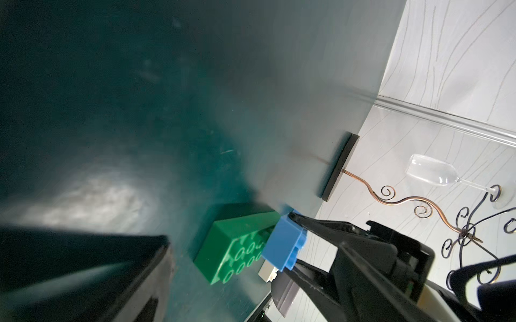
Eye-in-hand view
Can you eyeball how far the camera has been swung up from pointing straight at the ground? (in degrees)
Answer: Around 63°
